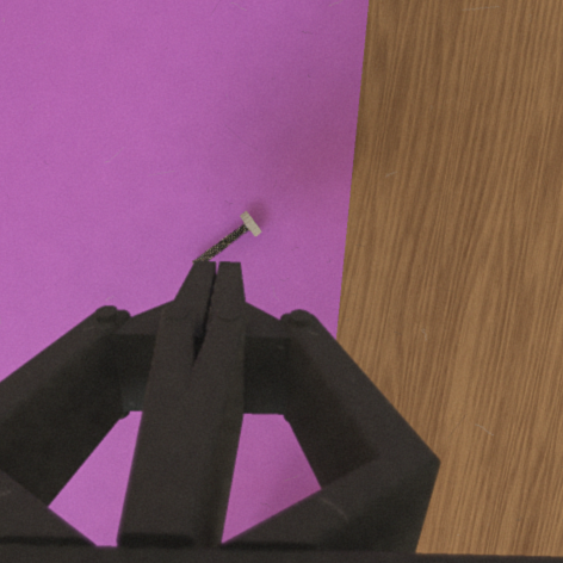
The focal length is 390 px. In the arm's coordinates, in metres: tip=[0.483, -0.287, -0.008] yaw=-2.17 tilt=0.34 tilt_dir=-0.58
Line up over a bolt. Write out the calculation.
Bolt: at (230, 237)
Going straight down, the gripper lands at: (231, 265)
Error right in the picture ≈ 0.000 m
Error up in the picture ≈ 0.013 m
Picture right, in the arm's axes = (cos(yaw), sin(yaw)) = (cos(-2.17), sin(-2.17)) = (-0.564, -0.826)
Picture up, in the arm's axes = (-sin(yaw), cos(yaw)) = (0.826, -0.564)
Move = error right · picture right + error up · picture up = 0.000 · (-0.564, -0.826) + 0.013 · (0.826, -0.564) = (0.011, -0.007) m
New position = tip + move = (0.483, -0.287) + (0.011, -0.007) = (0.494, -0.294) m
Distance to move = √(0.011² + (-0.007)²) = 0.013 m
Already lined up (within 0.02 m)? 0.013 < 0.02, so yes
